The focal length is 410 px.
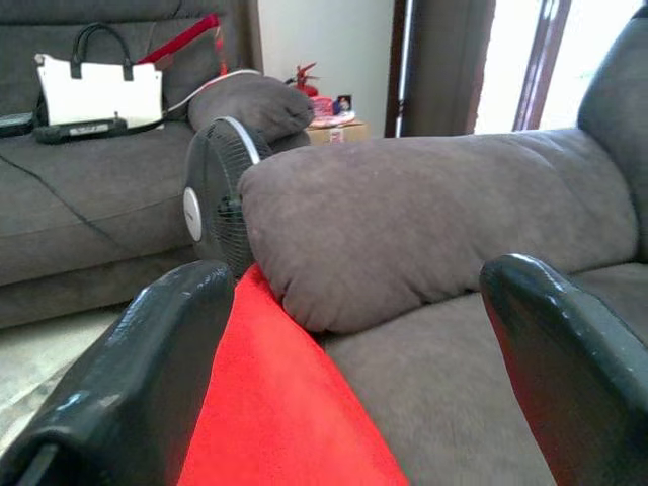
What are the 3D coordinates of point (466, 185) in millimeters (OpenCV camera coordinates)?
(183, -65, 517)

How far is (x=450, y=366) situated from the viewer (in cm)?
39.1

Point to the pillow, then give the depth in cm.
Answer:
(278,404), 34.7 cm

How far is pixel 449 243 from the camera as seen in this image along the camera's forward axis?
0.478 m

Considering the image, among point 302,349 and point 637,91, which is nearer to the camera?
point 302,349

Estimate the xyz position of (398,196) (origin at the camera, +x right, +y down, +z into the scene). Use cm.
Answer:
(9.0, -4.7, 48.3)

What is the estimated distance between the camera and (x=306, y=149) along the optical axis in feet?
1.822

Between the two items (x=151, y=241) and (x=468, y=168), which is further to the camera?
(x=151, y=241)

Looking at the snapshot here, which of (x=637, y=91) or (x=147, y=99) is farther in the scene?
(x=147, y=99)

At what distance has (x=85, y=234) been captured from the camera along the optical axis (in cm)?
89.2

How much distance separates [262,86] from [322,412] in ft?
2.767

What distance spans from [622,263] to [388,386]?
42.8 cm

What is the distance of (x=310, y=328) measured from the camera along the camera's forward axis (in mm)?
447

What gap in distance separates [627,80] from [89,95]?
1.194 meters

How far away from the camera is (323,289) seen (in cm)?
43.3

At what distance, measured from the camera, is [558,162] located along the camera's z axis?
23.49 inches

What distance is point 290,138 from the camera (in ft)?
3.233

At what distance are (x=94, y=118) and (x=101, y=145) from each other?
0.515ft
